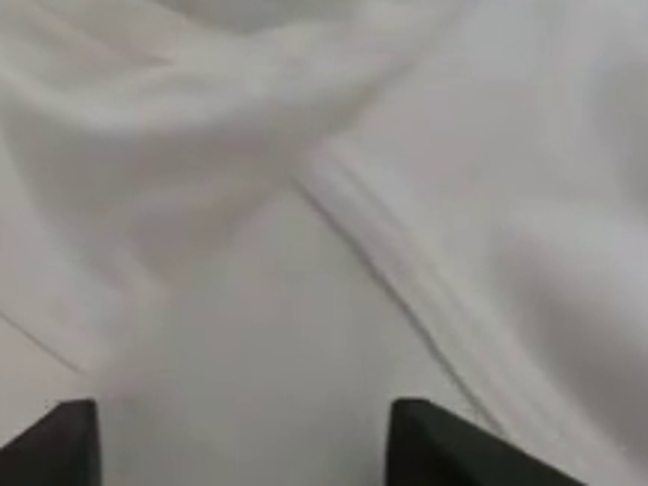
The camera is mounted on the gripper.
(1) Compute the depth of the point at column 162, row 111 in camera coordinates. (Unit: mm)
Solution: 142 mm or so.
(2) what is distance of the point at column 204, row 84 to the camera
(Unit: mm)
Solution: Depth: 144 mm.
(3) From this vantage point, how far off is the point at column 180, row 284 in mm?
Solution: The depth is 135 mm.
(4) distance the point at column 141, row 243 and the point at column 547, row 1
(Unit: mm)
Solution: It's about 65 mm.
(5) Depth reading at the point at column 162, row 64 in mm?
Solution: It's 147 mm away.
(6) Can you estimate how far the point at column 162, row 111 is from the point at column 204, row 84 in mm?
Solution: Best guess: 7 mm.
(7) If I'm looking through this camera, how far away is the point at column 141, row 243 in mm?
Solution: It's about 139 mm away.
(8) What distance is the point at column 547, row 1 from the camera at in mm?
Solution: Maybe 140 mm.
